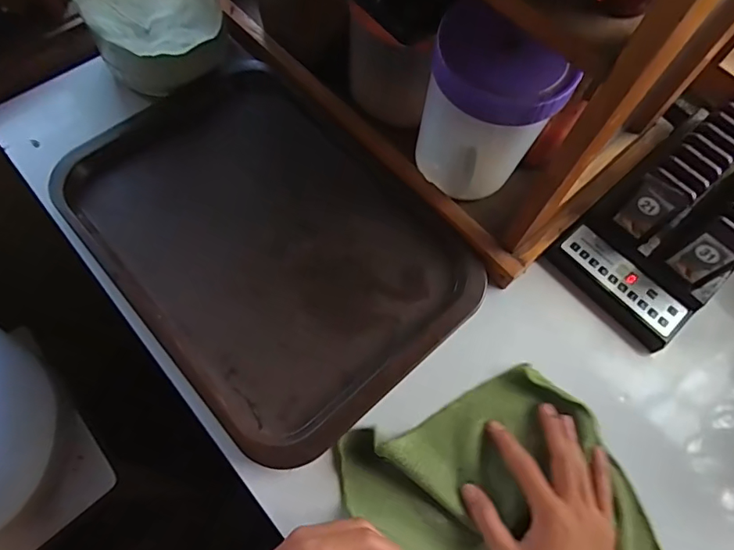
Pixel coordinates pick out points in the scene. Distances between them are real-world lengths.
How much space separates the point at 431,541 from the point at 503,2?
0.43 meters

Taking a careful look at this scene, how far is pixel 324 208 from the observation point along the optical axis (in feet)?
1.78

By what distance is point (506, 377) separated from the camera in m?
0.48

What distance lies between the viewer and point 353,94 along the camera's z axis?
614 millimetres

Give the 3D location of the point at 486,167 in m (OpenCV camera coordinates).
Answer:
(0.121, -0.109, 0.493)

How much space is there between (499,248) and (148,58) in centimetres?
46.3

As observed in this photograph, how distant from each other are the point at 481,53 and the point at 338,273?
0.25 metres

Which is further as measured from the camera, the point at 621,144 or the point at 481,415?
the point at 621,144

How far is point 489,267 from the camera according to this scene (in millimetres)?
516

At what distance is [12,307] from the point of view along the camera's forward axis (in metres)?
0.71

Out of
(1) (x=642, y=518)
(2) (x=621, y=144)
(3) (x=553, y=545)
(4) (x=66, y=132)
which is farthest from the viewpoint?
(4) (x=66, y=132)

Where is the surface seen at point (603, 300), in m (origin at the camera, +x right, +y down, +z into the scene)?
(0.252, 0.027, 0.519)

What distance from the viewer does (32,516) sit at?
23.37 inches

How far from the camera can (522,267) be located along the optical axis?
0.50 m

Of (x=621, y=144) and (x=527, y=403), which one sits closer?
(x=527, y=403)

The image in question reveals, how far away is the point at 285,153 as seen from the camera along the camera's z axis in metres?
0.55

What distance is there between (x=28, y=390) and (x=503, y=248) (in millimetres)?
612

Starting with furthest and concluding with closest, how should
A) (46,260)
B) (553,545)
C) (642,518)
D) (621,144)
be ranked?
(46,260) → (621,144) → (642,518) → (553,545)

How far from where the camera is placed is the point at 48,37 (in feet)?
2.21

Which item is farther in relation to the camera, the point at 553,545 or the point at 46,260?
the point at 46,260

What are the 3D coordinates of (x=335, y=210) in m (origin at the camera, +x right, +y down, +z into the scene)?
(-0.035, -0.072, 0.544)

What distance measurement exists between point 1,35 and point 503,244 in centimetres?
70.2

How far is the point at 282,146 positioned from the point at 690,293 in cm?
46.9
